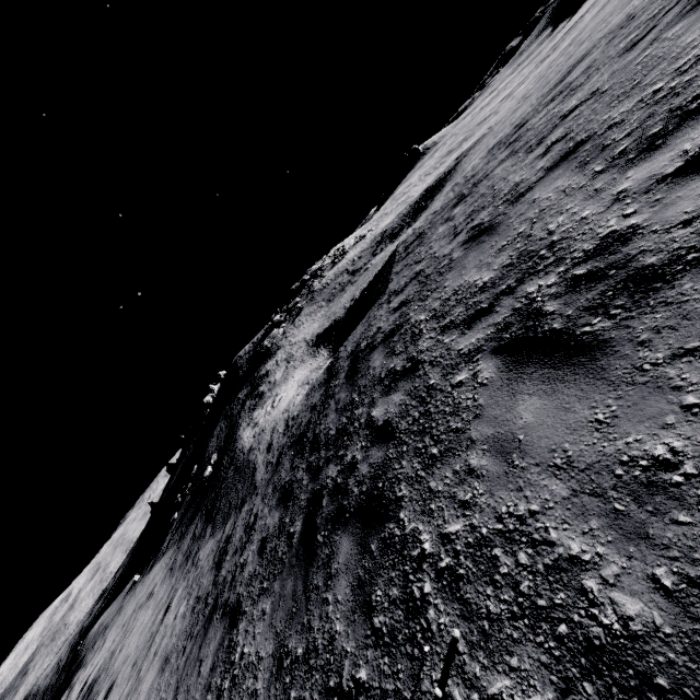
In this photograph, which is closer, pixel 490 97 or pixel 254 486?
pixel 254 486

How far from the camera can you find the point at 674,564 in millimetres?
1463

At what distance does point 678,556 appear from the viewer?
147 centimetres

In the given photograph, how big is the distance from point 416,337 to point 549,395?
342cm

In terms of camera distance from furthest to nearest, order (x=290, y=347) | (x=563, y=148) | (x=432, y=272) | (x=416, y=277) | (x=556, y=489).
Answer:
1. (x=290, y=347)
2. (x=416, y=277)
3. (x=432, y=272)
4. (x=563, y=148)
5. (x=556, y=489)

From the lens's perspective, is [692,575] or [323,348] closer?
[692,575]

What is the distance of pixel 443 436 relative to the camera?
3.49 meters

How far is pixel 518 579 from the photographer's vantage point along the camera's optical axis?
2.01 metres

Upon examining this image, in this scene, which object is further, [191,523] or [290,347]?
[290,347]

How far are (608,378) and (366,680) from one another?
2.77 metres

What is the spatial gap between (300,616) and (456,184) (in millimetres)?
14374

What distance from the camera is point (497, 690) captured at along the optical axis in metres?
1.79

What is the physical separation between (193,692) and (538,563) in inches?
263

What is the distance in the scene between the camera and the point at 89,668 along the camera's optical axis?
1805cm

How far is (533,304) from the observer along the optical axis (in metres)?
3.54

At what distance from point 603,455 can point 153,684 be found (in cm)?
1086

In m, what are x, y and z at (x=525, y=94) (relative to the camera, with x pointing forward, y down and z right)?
(16.12, -11.77, 8.09)

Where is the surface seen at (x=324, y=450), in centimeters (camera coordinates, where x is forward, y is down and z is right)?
(691, 198, -51)

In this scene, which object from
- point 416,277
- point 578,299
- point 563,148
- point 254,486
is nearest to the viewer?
point 578,299

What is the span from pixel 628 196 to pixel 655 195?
0.35m

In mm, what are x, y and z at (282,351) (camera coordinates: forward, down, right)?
(29500, 138, -5670)

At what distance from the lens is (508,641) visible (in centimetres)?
188

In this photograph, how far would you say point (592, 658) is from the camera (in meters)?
1.53
